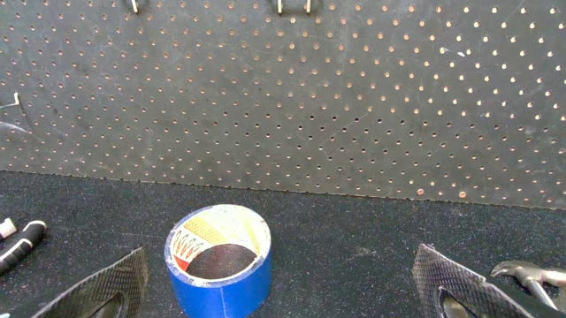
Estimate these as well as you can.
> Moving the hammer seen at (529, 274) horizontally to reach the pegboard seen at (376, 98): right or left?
left
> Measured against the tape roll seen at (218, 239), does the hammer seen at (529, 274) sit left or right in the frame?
right
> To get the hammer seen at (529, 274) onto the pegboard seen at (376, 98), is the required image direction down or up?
up
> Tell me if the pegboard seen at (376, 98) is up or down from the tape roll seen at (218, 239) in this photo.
up
